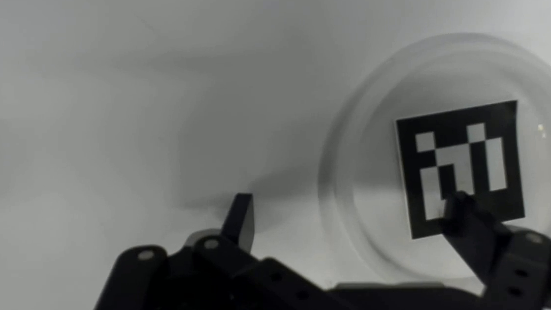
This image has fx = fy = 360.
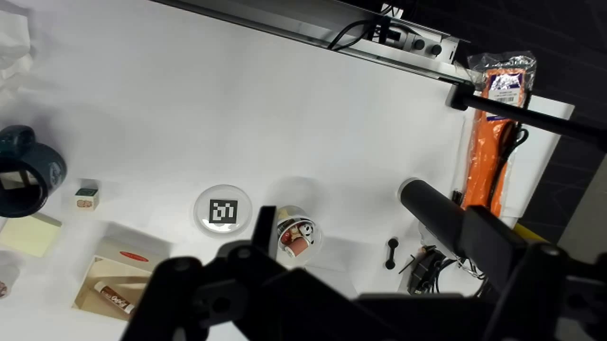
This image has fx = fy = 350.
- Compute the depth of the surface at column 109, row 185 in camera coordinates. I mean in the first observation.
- About 156 mm.
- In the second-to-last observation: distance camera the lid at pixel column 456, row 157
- About 163 mm.
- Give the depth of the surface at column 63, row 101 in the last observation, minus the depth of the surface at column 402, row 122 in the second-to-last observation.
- 425 mm.
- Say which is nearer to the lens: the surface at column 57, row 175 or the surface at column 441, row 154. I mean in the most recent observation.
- The surface at column 57, row 175.
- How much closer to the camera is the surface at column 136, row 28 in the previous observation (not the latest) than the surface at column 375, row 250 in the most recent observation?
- 696 mm.
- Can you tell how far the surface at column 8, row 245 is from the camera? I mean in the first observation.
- About 156 mm.
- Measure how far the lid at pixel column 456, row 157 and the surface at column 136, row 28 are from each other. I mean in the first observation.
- About 150 mm.
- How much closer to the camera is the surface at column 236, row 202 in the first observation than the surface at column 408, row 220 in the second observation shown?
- 690 mm.
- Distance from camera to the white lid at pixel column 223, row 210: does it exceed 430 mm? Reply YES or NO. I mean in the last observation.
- YES.
